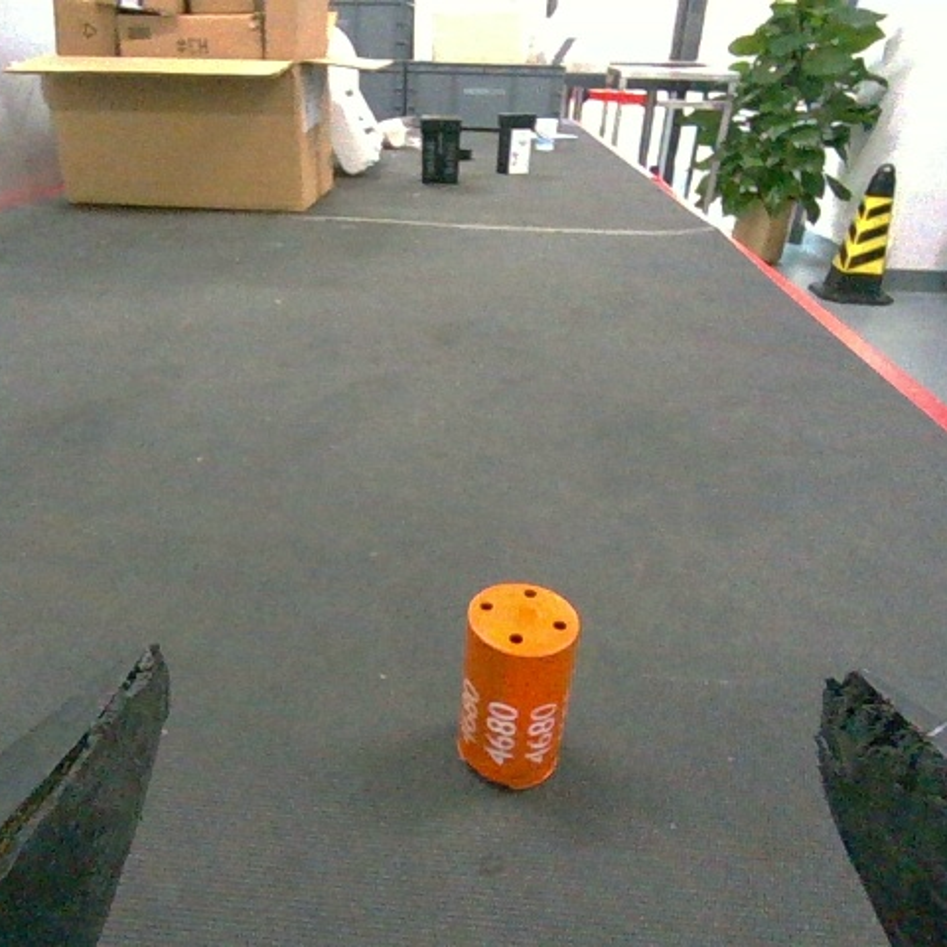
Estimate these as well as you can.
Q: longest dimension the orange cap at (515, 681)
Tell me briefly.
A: Around 8.8 cm long.
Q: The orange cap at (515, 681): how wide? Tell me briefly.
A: Something like 4.3 cm.
